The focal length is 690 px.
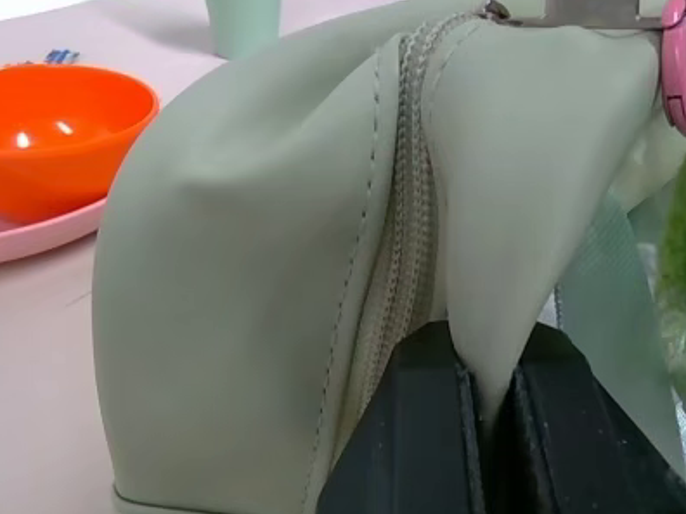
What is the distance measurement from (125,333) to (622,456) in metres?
0.090

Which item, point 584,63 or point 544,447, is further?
point 584,63

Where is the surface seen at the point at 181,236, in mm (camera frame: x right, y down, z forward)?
(-26, -3, 115)

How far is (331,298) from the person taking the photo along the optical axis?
10.8cm

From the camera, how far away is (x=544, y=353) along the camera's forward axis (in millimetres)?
75

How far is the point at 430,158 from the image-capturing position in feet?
0.318

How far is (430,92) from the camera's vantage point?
0.097 meters

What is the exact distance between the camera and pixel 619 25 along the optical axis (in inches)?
3.86

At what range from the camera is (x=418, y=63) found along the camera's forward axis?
0.329ft

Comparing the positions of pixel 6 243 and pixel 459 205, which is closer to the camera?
pixel 459 205

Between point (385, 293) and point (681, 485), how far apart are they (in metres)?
0.053

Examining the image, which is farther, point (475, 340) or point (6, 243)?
point (6, 243)

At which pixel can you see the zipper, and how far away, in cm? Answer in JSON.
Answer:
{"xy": [409, 218], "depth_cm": 9.9}

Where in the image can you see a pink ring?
(676, 47)

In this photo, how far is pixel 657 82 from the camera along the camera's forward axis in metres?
0.090

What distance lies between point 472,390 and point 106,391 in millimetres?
79

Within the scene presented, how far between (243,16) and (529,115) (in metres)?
0.525

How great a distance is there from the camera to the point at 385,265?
0.103 meters

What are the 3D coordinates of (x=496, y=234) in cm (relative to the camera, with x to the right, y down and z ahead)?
(1.8, -0.3, 7.9)
